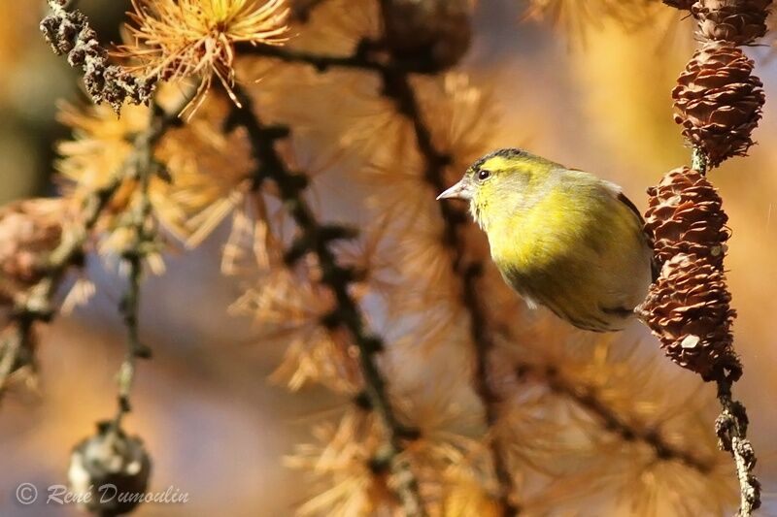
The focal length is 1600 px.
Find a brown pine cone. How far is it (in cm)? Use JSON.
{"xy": [693, 317], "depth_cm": 33.8}
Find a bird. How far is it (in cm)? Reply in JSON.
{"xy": [559, 238], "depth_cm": 49.2}
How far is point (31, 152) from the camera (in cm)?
64.2
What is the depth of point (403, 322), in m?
0.52
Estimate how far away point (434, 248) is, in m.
0.50
